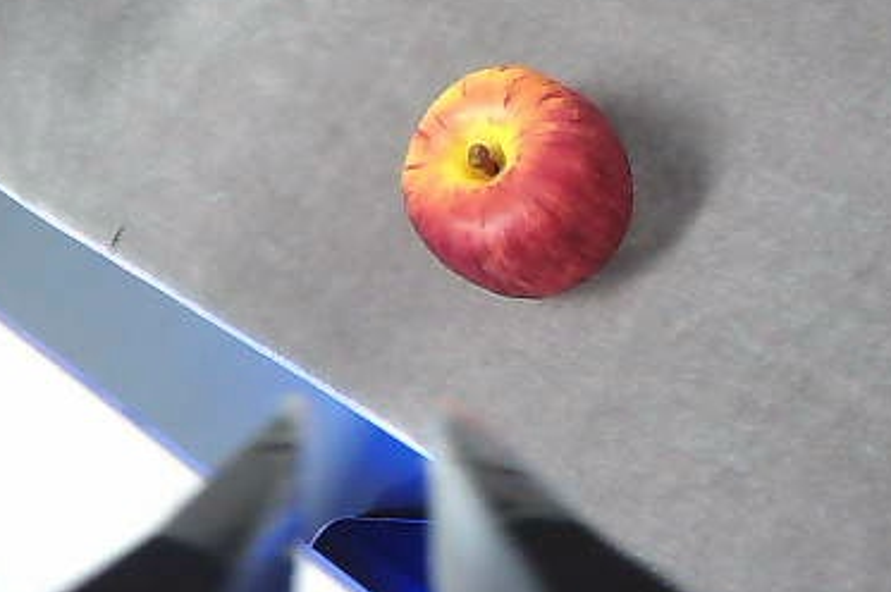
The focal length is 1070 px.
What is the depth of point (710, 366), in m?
0.338
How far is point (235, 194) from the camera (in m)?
0.442
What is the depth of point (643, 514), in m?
0.331
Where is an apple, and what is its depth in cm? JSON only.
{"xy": [519, 177], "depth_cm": 32.0}
